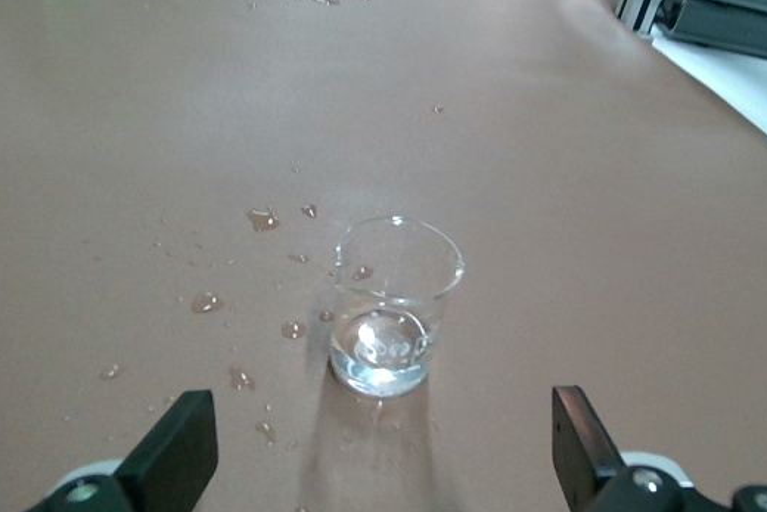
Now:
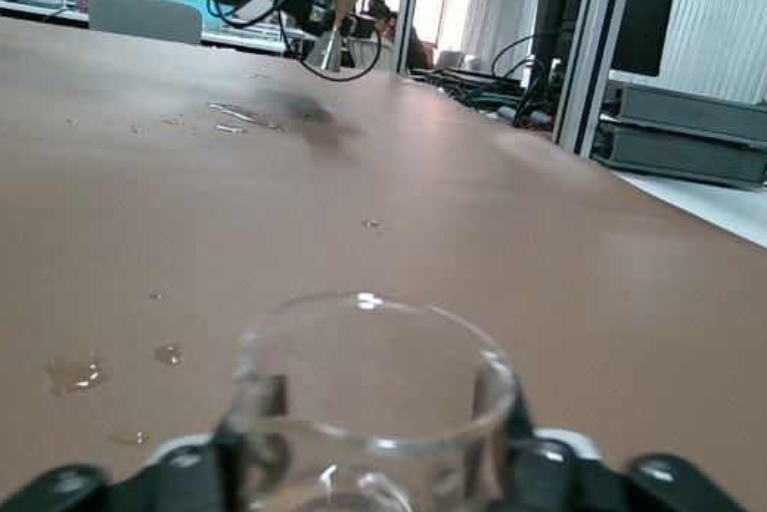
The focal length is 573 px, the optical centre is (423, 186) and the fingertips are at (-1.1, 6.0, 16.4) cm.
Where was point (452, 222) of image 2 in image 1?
[504, 108]
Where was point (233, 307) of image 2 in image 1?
[344, 180]
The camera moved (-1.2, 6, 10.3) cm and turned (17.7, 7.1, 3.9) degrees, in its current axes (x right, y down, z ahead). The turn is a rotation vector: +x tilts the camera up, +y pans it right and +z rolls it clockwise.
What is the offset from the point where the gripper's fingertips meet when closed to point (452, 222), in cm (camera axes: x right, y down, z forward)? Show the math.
In image 1: (504, 108)
Lens distortion: small
With the camera's turn undone = (504, 108) rotated by (-17.7, -7.1, -3.9) degrees = (433, 284)
Parallax in y = 284 - 222 = 62 px
Pixels from centre = 284 - 186 = 98 px
Depth = (focal length × move down - pixels from centre × move ahead) / parallax = (573 × 6 - 98 × 10.3) / 62 = (3438 - 1009.4) / 62 = 2428.6 / 62 = 39.2 cm
Right of the camera = (x - centre x) × depth / focal length = (452 - 423) × 39.2 / 573 = 2.0 cm
Down from the camera = (y - centre y) × depth / focal length = (222 - 186) × 39.2 / 573 = 2.5 cm
From the fingertips = (right, down, depth) - fingertips = (2.0, 2.5, 39.2) - (-1.1, 6.0, 16.4) = (3.1, -3.5, 22.8) cm
Would closing now pinch that exact spot? no
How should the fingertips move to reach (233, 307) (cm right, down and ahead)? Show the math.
In image 1: (344, 180)
Lens distortion: small
With the camera's turn undone = (344, 180) rotated by (-17.7, -7.1, -3.9) degrees = (270, 373)
Parallax in y = 373 - 307 = 66 px
Pixels from centre = 373 - 186 = 187 px
Depth = (focal length × move down - pixels from centre × move ahead) / parallax = (573 × 6 - 187 × 10.3) / 66 = (3438 - 1926.1) / 66 = 1511.9 / 66 = 22.9 cm
Right of the camera = (x - centre x) × depth / focal length = (233 - 423) × 22.9 / 573 = -7.6 cm
Down from the camera = (y - centre y) × depth / focal length = (307 - 186) × 22.9 / 573 = 4.8 cm
From the fingertips = (right, down, depth) - fingertips = (-7.6, 4.8, 22.9) - (-1.1, 6.0, 16.4) = (-6.5, -1.2, 6.5) cm
Would closing now pinch that exact spot? no
